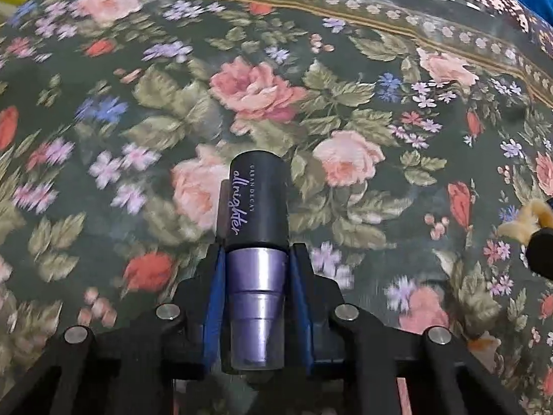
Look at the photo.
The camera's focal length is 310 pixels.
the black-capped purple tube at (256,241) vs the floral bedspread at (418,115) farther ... floral bedspread
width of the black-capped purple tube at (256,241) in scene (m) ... 0.023
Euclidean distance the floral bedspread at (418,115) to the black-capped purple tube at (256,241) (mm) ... 140
